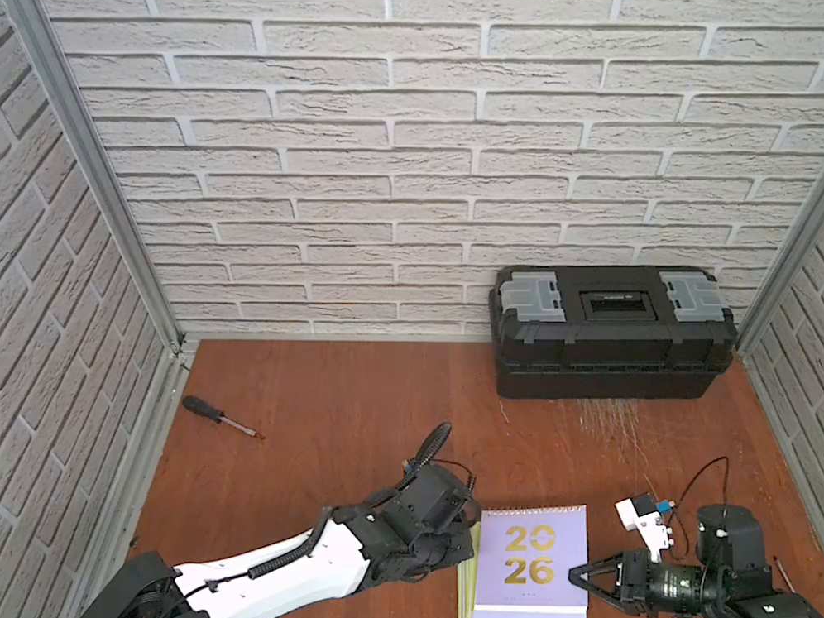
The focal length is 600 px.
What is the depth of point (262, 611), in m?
0.501
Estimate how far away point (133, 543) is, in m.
0.947
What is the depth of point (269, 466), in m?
1.043
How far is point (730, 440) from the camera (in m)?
1.083
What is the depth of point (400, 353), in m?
1.220
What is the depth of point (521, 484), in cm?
102.7
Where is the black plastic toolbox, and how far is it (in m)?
(560, 332), 1.015 m
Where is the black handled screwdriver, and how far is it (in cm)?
(193, 403), 111.0 cm
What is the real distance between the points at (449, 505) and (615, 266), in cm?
69.9
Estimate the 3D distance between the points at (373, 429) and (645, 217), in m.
0.620
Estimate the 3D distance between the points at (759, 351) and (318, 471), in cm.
92.8
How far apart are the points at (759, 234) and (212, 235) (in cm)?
100.0
